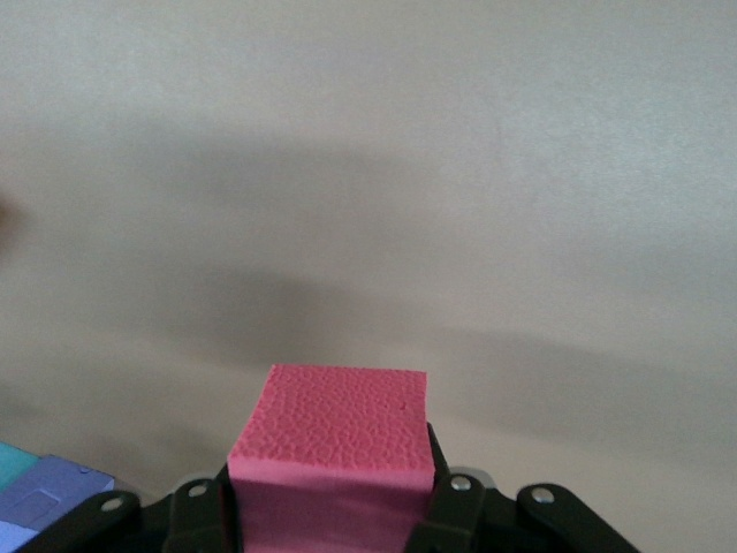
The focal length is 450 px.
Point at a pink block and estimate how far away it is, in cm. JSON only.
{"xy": [331, 467], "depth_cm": 11.5}
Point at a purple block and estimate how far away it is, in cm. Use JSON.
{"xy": [54, 484], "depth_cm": 33.6}
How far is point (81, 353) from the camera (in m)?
0.330
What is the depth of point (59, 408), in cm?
34.7
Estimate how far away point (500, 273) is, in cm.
27.6
